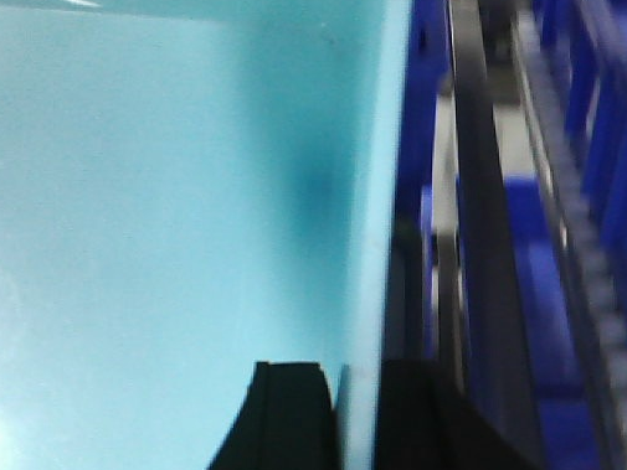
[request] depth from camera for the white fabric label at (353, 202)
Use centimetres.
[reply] No white fabric label visible
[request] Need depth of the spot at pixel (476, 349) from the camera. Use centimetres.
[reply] Roughly 42.0 cm
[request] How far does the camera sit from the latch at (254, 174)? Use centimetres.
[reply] No latch visible
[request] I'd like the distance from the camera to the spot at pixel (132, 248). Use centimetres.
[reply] Roughly 19.9 cm
